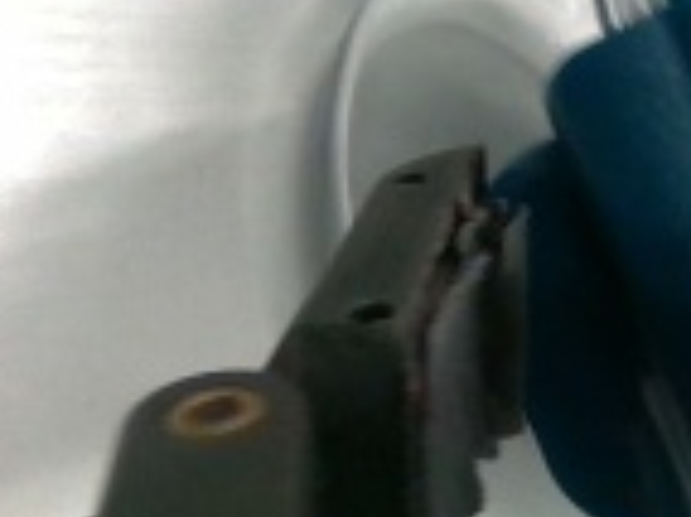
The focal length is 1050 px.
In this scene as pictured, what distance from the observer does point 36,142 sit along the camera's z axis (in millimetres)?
358

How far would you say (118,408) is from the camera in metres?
0.345

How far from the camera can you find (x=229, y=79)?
16.93 inches

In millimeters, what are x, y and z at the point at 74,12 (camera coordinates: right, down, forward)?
(-90, -86, 391)

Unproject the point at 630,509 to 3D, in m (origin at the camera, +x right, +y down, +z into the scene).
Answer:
(0.033, 0.029, 0.119)

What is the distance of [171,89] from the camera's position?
407mm

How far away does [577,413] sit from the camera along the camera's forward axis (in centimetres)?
11.8

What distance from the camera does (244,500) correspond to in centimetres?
6.4

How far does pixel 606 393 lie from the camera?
115 millimetres

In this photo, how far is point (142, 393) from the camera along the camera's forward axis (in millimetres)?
352

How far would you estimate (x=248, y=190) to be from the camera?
41.7cm

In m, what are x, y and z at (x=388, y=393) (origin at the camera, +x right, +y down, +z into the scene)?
(0.003, 0.010, 0.077)
